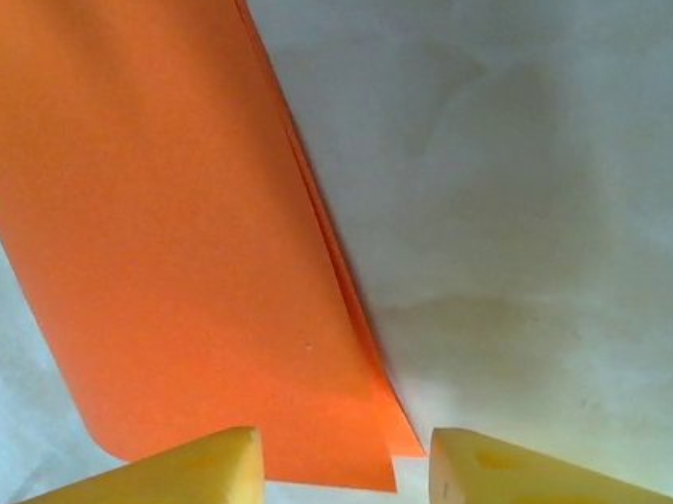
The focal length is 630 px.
the 3d offset from hand to the paper @ (135, 182) in hand frame
(Unit: m) Round it. Answer in JSON. Count left and down and forward as positive. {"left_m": 0.04, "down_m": -0.03, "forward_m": 0.04}
